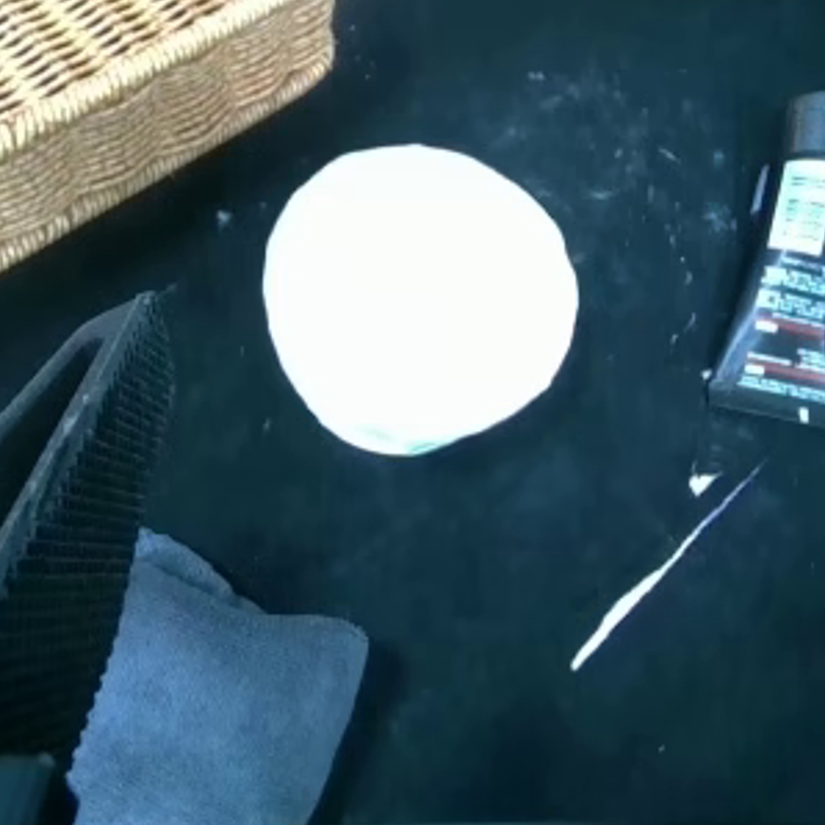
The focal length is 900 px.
Figure out whether the black tube or the white roll near (422, 286) is nearer the camera.

white roll

I'm curious how wide the white roll near (422, 286) is. Report lengths in inches.

4.1

what depth is the cloth at
Report lengths in inches.

9.1

